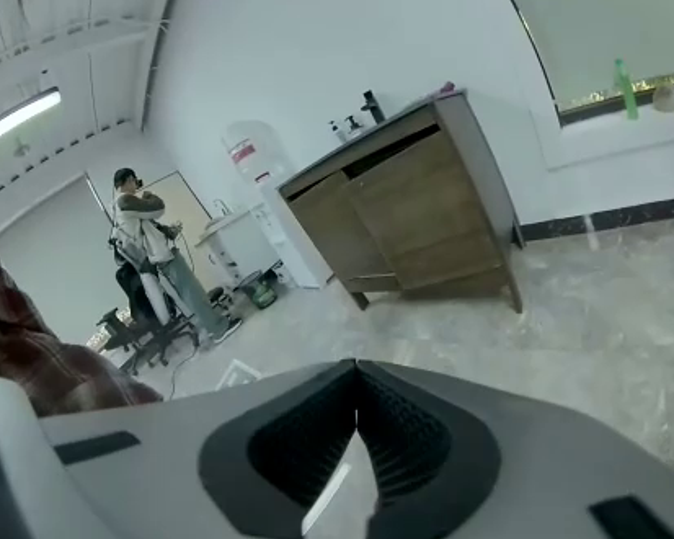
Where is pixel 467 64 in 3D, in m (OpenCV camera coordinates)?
(0.514, -0.812, 0.713)

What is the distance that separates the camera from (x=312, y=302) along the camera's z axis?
1740mm

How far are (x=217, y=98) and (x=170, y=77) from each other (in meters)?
0.974

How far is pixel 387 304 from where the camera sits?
125.6 cm

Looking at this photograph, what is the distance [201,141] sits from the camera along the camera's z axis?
2.203 m

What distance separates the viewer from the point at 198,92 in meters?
1.774

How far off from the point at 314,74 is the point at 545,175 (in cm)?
127.3

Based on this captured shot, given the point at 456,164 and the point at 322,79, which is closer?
the point at 456,164

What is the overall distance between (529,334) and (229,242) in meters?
2.221

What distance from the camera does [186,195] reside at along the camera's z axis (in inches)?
121.71

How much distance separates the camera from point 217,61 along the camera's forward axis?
1.428 m

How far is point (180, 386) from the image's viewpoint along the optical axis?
163.6 centimetres

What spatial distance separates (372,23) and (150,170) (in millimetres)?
3572

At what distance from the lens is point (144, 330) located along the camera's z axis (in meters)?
2.244

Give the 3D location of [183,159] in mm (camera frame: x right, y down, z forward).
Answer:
(-1965, -1350, 2691)

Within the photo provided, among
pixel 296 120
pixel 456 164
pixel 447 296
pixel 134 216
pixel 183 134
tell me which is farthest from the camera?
pixel 183 134

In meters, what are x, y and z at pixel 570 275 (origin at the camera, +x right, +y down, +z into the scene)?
(0.891, 0.042, 0.722)

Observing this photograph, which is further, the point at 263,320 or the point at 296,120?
the point at 263,320

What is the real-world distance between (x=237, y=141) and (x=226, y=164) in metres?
0.740

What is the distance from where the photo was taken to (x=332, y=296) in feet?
5.423

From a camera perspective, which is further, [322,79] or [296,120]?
[296,120]

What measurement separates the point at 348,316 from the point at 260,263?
4.163ft

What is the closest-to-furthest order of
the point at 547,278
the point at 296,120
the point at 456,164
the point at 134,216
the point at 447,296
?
the point at 456,164 < the point at 547,278 < the point at 447,296 < the point at 296,120 < the point at 134,216
